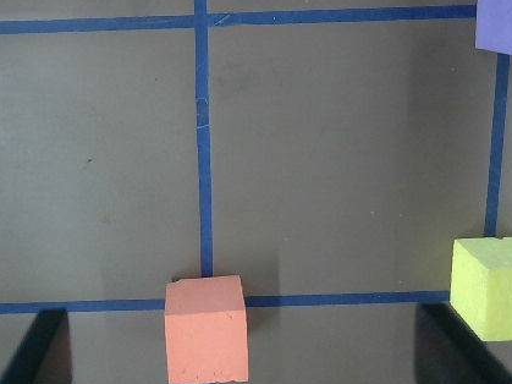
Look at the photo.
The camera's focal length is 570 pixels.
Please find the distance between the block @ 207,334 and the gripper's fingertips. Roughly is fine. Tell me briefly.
About 286 mm from the block @ 207,334.
